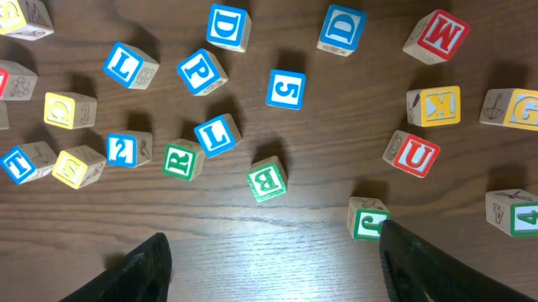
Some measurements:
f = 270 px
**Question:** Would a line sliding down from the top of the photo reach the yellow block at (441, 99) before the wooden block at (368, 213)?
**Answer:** Yes.

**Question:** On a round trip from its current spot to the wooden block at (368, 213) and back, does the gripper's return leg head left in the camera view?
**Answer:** Yes.

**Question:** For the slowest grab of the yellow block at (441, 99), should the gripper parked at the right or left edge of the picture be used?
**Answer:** Left.

